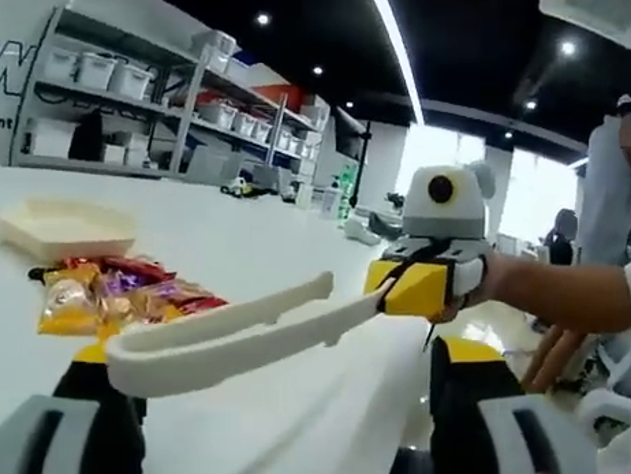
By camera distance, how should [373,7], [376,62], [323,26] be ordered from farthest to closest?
[376,62] → [323,26] → [373,7]

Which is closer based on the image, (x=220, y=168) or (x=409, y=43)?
(x=220, y=168)

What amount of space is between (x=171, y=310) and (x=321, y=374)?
12.7 centimetres

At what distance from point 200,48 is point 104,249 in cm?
295.3

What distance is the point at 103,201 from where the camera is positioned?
51.7 centimetres

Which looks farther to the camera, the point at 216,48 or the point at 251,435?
the point at 216,48

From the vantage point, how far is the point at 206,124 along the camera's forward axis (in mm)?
2527

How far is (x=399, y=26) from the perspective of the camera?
220.5 cm

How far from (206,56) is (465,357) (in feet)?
9.466

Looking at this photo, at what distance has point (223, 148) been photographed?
348.2 cm

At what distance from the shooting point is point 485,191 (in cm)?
22.3

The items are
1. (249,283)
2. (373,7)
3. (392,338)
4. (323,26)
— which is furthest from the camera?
(323,26)

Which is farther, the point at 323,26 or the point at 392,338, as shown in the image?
the point at 323,26

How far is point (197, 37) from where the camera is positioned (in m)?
2.315

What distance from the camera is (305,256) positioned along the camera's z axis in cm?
55.8

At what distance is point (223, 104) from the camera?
8.820 ft

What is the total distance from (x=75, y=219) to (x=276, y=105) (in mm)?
3521

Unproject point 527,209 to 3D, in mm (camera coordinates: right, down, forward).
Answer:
(4077, -417, 4383)

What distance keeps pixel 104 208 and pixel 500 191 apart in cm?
593.9

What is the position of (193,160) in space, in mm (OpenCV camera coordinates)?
(-1000, -623, 2158)

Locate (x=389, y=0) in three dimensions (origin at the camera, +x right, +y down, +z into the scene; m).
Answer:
(0.709, -1.995, 1.800)

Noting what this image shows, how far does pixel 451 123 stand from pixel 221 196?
5.276 m

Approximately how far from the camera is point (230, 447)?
0.386 feet
